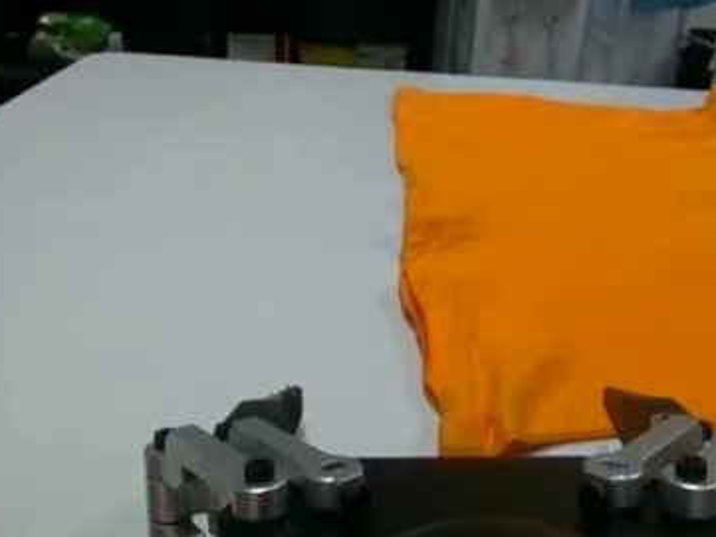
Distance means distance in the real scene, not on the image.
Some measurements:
straight-line distance the spot at [268, 306] to the spot at [516, 318]	0.11 m
camera depth of the spot at [443, 213]	0.37 m
the spot at [268, 306] camera distance	0.30 m
the spot at [701, 185] depth value	0.43 m
the spot at [141, 183] camera range	0.41 m
which nearer the spot at [397, 181] or the spot at [516, 318]	The spot at [516, 318]
